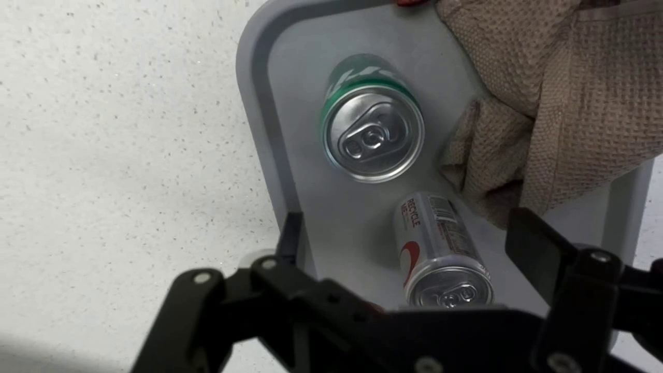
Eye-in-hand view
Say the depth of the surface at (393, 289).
37.8 centimeters.
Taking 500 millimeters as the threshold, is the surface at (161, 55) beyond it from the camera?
no
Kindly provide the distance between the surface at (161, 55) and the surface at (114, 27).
Approximately 3.7 centimeters.
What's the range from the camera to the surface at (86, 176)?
It's roughly 33.2 centimeters from the lens.
